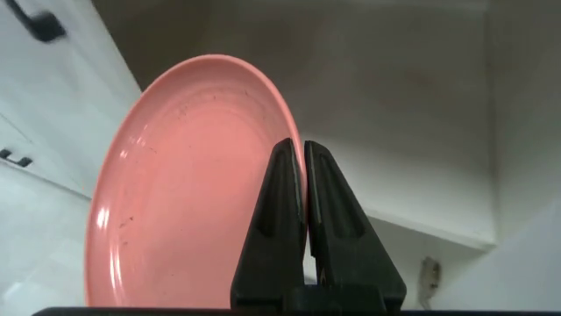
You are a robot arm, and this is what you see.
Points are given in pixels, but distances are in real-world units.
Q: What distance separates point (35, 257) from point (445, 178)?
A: approx 0.971 meters
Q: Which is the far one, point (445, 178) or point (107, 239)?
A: I'd go with point (445, 178).
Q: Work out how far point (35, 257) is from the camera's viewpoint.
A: Point (35, 257) sits about 0.751 meters away.
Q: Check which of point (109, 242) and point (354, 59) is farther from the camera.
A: Point (354, 59).
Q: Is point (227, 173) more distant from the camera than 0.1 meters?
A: yes
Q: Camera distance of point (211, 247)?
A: Estimated at 0.162 meters.
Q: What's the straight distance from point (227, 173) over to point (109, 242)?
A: About 0.106 meters apart.
